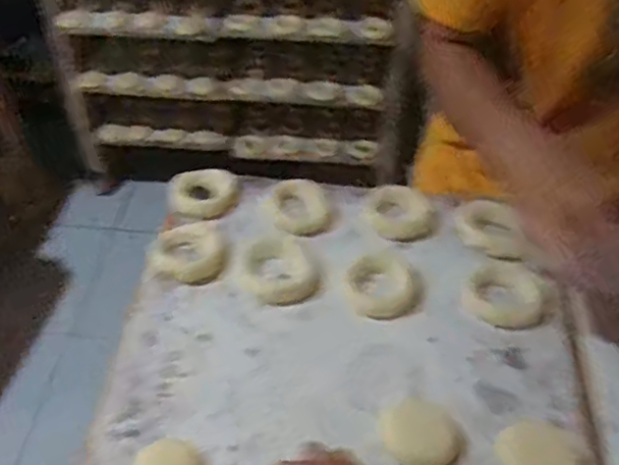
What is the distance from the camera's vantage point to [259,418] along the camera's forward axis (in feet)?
1.830

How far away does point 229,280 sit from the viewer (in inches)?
25.75

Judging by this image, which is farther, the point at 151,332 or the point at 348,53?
the point at 348,53

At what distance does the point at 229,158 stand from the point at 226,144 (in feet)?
0.147

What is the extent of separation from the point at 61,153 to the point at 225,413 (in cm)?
151.1

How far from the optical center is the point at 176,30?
180.5 cm

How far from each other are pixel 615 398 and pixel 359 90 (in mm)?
1257

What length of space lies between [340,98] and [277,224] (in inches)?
44.36

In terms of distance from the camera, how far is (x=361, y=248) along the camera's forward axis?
689 mm

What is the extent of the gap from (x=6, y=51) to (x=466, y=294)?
1.537 metres

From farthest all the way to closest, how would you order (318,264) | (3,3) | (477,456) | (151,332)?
(3,3), (318,264), (151,332), (477,456)

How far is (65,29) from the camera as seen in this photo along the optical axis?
68.65 inches

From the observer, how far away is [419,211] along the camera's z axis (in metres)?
0.721

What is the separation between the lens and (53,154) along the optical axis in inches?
72.73

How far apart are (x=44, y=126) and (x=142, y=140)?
278 millimetres

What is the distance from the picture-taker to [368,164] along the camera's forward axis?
1.897 meters

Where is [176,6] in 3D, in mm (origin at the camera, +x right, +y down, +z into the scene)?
(-362, -615, 1775)

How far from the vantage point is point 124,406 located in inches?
22.04

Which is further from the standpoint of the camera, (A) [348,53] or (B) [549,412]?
(A) [348,53]

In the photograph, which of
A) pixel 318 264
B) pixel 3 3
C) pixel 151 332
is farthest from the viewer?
pixel 3 3

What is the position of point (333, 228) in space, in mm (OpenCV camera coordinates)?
(26, -4, 710)

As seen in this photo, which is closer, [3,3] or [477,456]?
[477,456]

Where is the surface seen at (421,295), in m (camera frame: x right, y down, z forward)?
(0.110, 0.062, 0.652)
